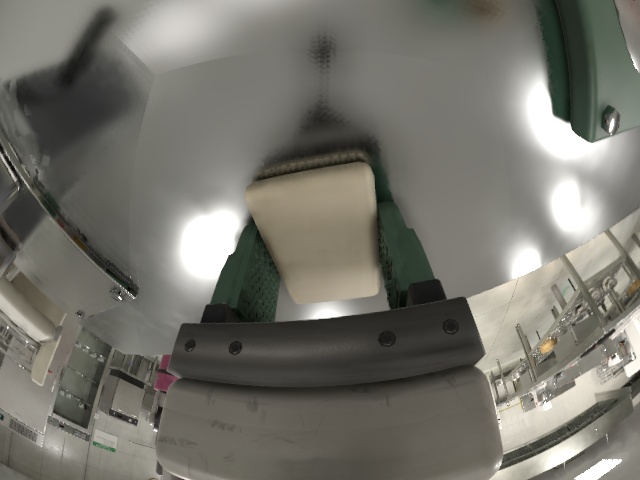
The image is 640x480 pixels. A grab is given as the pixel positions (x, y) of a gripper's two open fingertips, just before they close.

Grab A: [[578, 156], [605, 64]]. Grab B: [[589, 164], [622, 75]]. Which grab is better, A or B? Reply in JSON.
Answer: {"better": "B", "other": "misses"}

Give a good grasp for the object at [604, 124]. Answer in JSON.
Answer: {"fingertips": [[597, 147], [613, 87]]}

